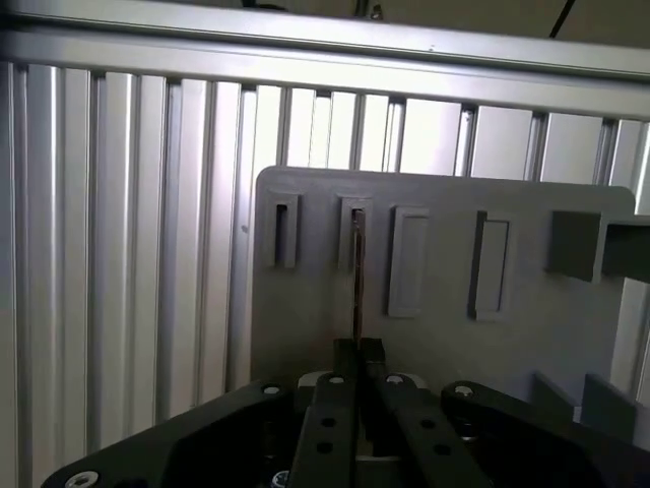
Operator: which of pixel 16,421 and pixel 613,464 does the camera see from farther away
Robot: pixel 16,421
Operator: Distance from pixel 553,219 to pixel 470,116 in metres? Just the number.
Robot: 0.071
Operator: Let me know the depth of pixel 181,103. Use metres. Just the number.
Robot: 0.212
